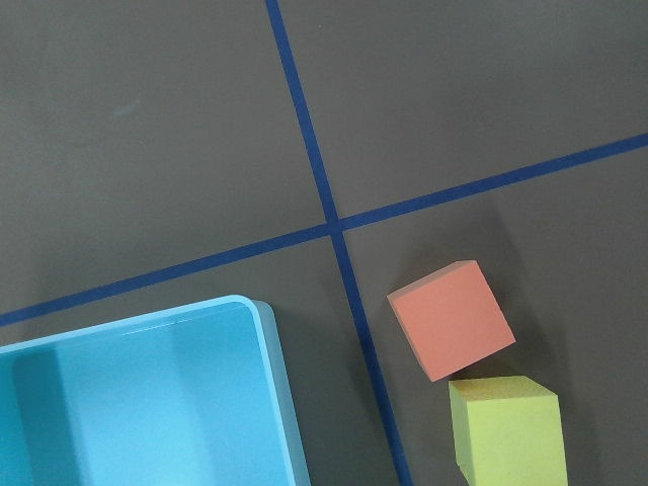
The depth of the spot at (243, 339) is 375 mm.
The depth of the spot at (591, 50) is 374 mm.
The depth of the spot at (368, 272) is 374 mm.
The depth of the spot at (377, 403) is 369 mm.
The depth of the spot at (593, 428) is 360 mm.
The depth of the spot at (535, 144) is 373 mm.
